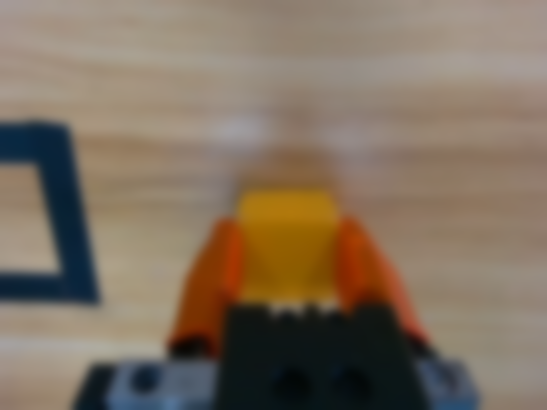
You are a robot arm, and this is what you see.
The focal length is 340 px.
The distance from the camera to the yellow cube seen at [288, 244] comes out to 13 cm.
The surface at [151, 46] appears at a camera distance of 14 cm.
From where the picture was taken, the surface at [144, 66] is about 15 cm away.
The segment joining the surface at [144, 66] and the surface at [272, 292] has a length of 11 cm.
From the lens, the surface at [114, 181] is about 17 cm away.
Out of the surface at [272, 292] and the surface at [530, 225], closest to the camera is the surface at [272, 292].
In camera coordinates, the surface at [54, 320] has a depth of 20 cm.
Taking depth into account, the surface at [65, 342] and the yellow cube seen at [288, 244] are 16 cm apart.
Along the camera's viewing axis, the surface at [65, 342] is 20 cm out.
